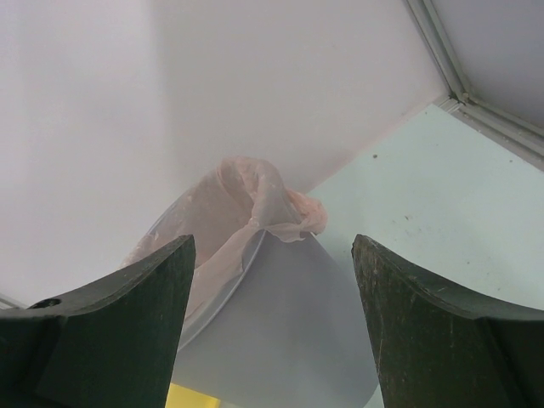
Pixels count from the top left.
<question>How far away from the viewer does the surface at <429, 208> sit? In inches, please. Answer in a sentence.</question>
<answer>In camera coordinates, the surface at <429, 208> has a depth of 20 inches.</answer>
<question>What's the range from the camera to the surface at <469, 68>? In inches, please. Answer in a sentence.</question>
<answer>From the lens, the surface at <469, 68> is about 24 inches away.</answer>
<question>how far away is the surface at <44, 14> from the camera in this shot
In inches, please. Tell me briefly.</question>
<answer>The surface at <44, 14> is at a depth of 22 inches.</answer>
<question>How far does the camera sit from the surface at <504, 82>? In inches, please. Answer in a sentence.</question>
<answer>The distance between the lens and the surface at <504, 82> is 21 inches.</answer>
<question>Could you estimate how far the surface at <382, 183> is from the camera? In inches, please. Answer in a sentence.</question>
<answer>The photo places the surface at <382, 183> at a depth of 24 inches.</answer>
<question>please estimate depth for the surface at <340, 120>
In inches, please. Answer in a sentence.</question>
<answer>The estimated depth of the surface at <340, 120> from the camera is 27 inches.</answer>
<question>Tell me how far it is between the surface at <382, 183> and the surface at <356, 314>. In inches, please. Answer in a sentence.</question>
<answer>The surface at <382, 183> and the surface at <356, 314> sit about 12 inches from each other.</answer>
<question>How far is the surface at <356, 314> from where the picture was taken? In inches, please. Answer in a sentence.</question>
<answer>The distance from the camera to the surface at <356, 314> is 15 inches.</answer>
